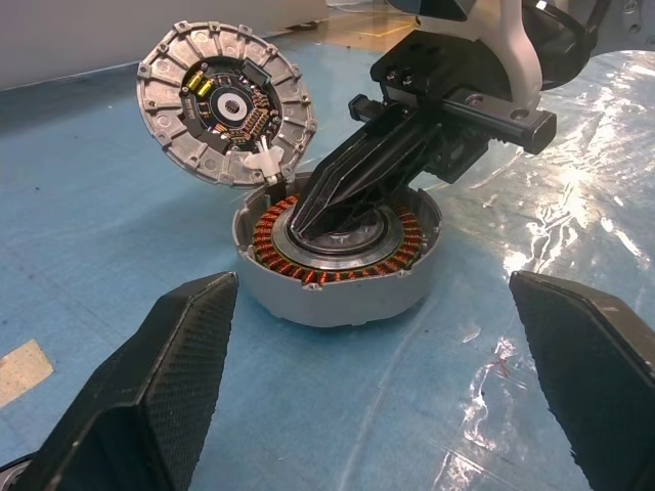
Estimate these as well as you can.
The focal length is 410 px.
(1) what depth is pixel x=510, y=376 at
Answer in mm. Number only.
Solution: 149
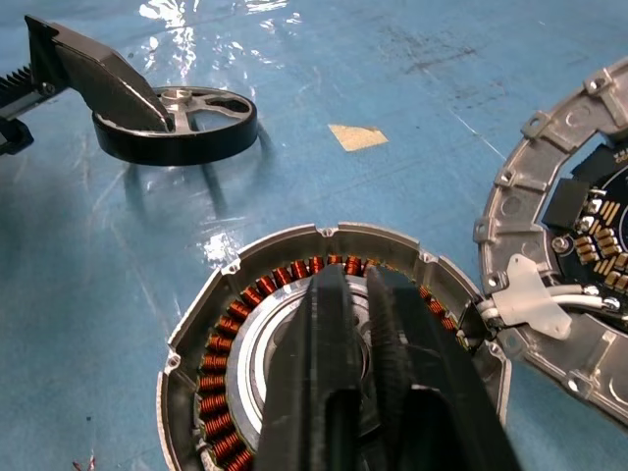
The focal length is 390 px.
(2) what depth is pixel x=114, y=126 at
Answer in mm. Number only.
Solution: 175
